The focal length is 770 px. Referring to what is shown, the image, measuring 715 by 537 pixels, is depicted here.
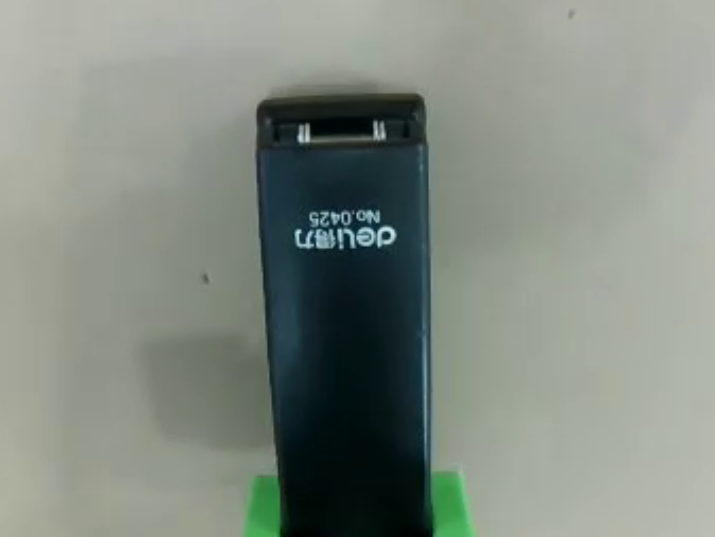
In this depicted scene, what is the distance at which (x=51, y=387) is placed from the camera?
0.591 ft

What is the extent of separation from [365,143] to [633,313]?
9.5 cm

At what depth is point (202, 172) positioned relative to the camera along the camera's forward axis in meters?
0.16

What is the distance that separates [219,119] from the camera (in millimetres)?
157

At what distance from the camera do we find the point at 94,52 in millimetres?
148

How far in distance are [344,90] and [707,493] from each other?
0.530 feet

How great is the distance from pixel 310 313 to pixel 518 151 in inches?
2.56

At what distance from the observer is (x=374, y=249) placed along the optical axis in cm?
12.6

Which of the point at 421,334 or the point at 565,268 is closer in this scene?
the point at 421,334

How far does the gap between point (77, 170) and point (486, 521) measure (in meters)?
0.14

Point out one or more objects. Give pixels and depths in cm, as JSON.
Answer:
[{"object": "stapler", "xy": [342, 353], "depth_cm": 12.9}]

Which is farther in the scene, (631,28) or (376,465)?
(631,28)

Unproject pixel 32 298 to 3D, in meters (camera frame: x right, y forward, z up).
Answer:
(-0.076, 0.170, -0.006)

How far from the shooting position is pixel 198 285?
17.2cm

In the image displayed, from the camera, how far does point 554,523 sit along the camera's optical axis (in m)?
0.21

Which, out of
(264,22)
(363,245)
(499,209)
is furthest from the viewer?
(499,209)

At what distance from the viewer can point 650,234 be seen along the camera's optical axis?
0.17 metres

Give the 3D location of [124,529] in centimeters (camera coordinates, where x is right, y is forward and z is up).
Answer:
(-6.6, 20.1, -7.3)
